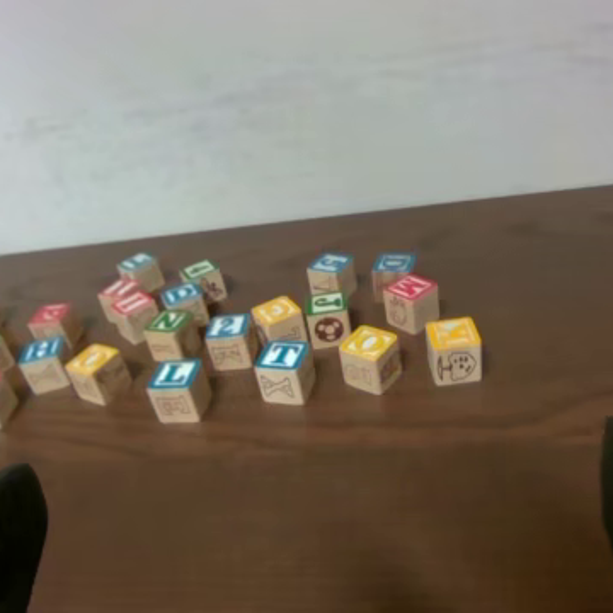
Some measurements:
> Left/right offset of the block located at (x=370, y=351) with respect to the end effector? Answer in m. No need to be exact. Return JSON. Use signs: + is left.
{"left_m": -0.04}
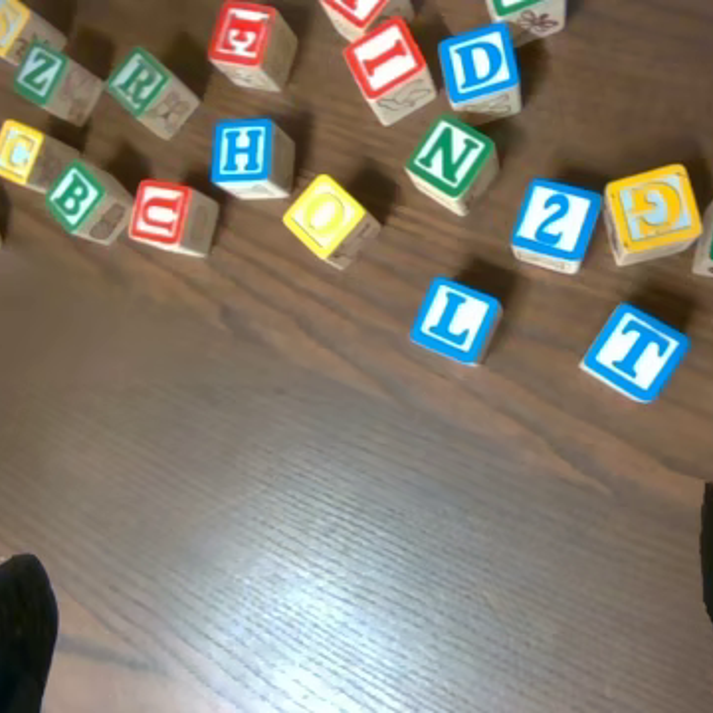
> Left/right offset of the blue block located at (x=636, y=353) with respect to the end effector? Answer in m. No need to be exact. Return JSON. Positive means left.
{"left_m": -0.11}
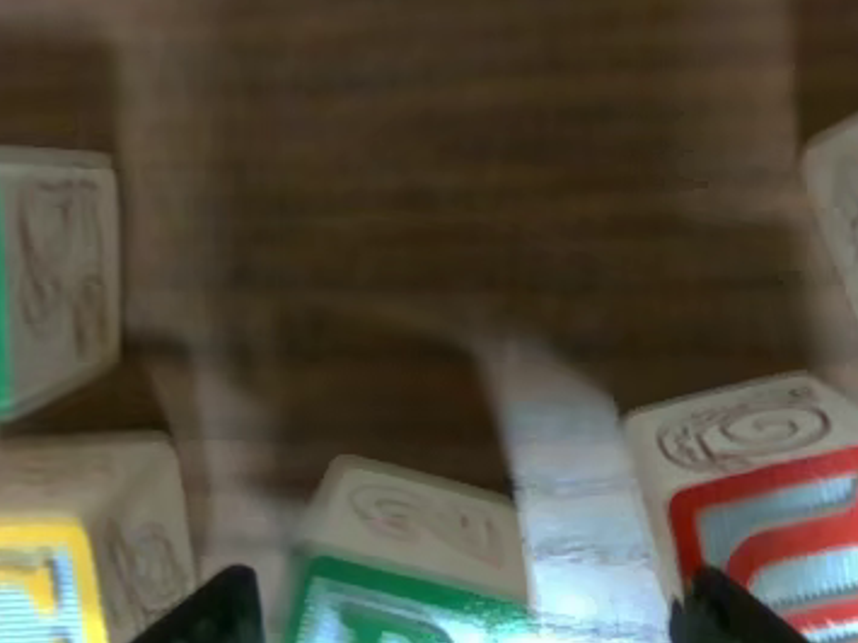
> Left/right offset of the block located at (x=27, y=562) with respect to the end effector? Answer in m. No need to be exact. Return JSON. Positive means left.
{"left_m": 0.05}
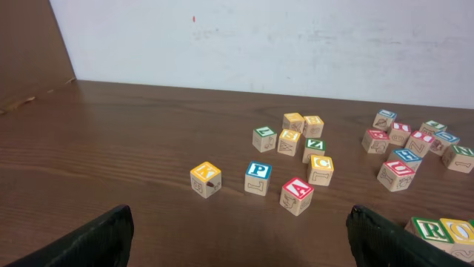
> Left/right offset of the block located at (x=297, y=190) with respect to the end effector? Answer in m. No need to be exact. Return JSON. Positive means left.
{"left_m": -0.07}
